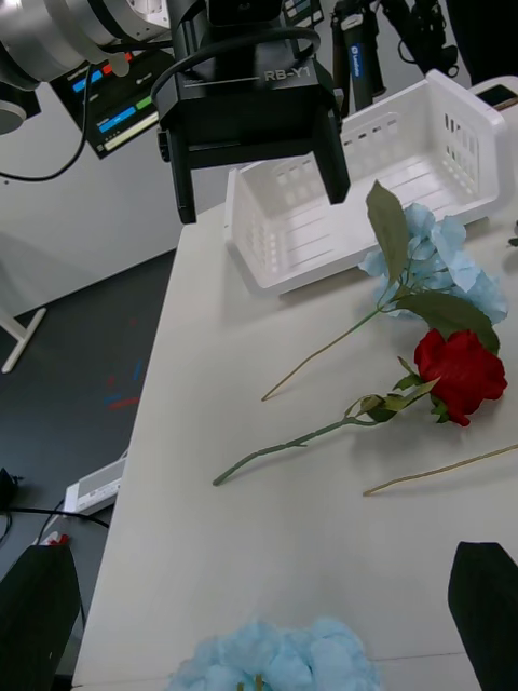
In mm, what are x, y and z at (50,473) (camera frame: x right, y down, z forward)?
(-877, 546, 1819)

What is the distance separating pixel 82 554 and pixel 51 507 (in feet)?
1.043

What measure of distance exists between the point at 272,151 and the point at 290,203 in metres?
0.506

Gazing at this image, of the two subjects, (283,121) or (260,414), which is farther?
(260,414)

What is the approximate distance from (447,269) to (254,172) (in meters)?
0.445

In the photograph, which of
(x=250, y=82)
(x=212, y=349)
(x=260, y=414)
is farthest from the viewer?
(x=212, y=349)

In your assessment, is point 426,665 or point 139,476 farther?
point 139,476

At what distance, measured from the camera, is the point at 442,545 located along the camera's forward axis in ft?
1.091

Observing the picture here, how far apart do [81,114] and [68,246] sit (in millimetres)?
1244

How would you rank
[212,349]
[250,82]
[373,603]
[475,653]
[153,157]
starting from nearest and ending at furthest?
[475,653]
[250,82]
[373,603]
[212,349]
[153,157]

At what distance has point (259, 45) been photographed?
0.269 m

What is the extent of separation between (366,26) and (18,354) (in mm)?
2632

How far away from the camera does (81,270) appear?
283.0 centimetres

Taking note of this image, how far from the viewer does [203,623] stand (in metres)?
0.376

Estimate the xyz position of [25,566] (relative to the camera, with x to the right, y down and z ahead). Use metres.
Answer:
(-0.047, 0.045, 0.086)

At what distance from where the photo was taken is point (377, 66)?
0.929 m

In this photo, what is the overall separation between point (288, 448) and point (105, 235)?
2.519m

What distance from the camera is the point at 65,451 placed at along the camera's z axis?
1866 mm

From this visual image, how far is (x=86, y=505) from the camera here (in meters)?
1.519

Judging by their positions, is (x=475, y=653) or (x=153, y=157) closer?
(x=475, y=653)

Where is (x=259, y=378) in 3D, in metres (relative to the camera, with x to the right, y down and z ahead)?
(0.008, 0.041, 0.549)

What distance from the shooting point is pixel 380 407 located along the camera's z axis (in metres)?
0.392

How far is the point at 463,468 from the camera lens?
364 mm
